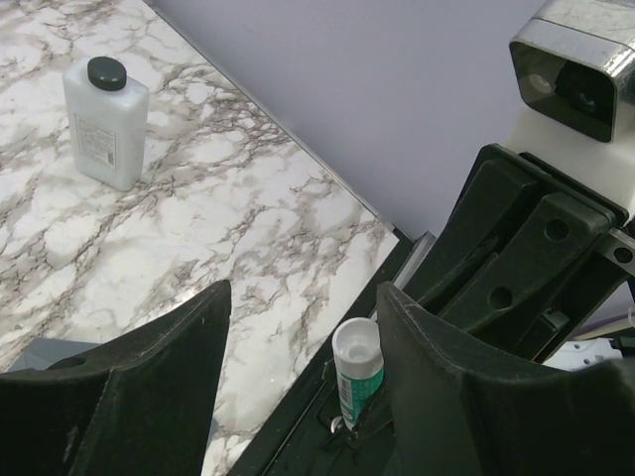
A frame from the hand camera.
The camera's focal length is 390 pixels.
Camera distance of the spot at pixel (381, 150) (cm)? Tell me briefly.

Close to 68.4 centimeters.

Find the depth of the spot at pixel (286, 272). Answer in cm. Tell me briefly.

The spot at pixel (286, 272) sits about 58.0 centimeters away.

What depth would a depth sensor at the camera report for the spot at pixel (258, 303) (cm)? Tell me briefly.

Depth: 53.9 centimeters.

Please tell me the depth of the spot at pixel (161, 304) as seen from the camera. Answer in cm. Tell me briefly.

Roughly 48.3 centimeters from the viewpoint.

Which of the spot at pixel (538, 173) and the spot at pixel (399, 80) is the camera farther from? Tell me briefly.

The spot at pixel (399, 80) is farther.

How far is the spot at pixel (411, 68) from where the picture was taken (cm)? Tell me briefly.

Close to 57.6 centimeters.

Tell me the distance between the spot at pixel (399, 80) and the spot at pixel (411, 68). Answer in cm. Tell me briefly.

The distance is about 2.7 centimeters.

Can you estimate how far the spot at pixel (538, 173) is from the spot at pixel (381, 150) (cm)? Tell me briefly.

roughly 54.8 centimeters

